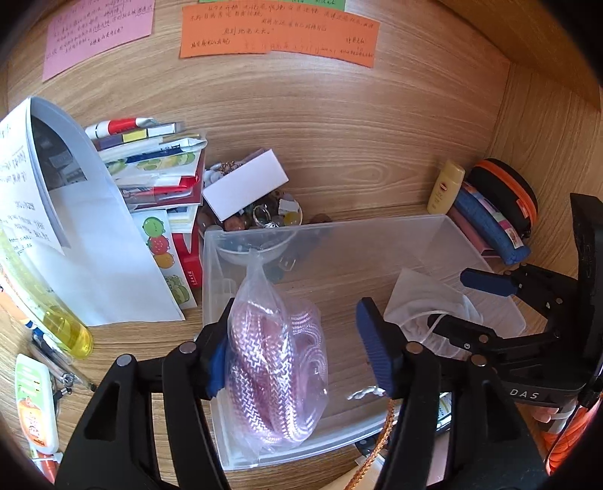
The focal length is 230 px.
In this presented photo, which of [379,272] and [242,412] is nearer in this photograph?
[242,412]

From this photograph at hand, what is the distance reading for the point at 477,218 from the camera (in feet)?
0.962

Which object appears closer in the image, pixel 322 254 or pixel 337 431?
pixel 337 431

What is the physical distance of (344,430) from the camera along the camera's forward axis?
137 millimetres

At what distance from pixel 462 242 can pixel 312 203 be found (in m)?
0.200

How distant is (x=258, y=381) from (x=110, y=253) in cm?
13.3

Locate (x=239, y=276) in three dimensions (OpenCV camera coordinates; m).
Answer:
(-0.060, 0.031, 0.215)

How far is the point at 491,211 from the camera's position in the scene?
28.0cm

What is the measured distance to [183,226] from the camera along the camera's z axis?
15.9 cm

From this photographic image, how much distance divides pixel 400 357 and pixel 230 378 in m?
0.068

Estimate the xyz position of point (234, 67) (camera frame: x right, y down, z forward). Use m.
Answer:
(-0.067, -0.173, 0.172)

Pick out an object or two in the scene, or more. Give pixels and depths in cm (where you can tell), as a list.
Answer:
- clear plastic bin [377,234]
- yellow bottle [64,324]
- white box [245,185]: 19.1 cm
- pouch [418,305]: 17.5 cm

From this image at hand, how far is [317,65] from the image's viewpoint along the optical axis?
0.629 feet

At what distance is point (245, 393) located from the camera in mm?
79

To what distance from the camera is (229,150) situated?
0.233 m

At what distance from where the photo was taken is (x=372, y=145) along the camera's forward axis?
283 millimetres

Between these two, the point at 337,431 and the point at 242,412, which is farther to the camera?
the point at 337,431

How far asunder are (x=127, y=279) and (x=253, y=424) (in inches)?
5.71
